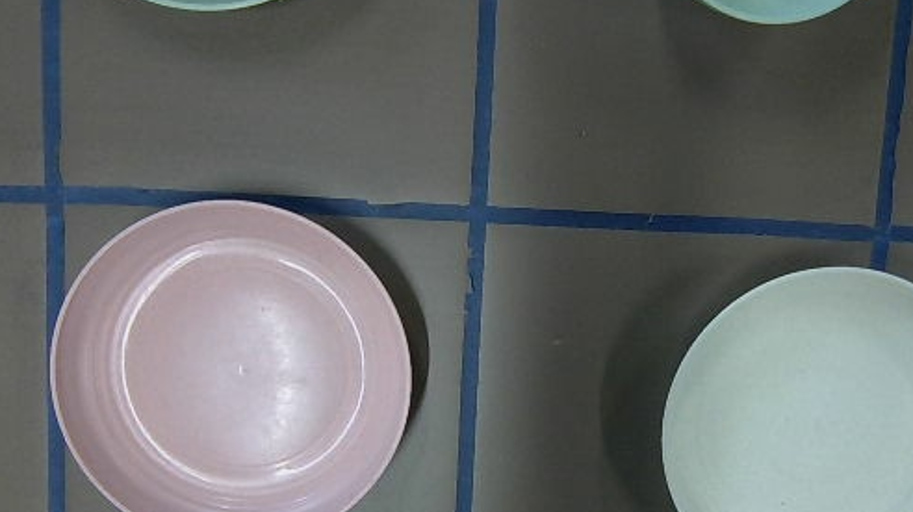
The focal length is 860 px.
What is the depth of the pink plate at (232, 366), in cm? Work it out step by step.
Actual size ≈ 20.3 cm
Edges: (103, 248), (357, 501)
Size in the image = √((357 - 103)² + (501 - 248)²) = 359 px
Distance from the camera = focal length × actual size / size in the image = 860 × 20.3 / 359 = 48.6 cm
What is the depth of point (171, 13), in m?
0.485
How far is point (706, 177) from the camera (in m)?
0.511
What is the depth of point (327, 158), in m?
0.500
